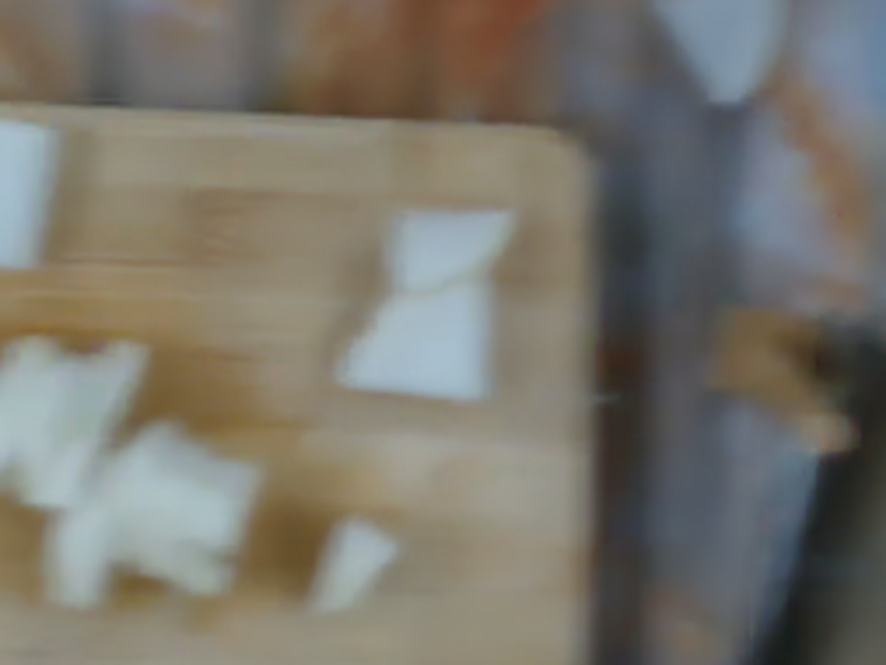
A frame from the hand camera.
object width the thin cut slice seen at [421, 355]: 3 cm.
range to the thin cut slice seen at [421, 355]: 39 cm.
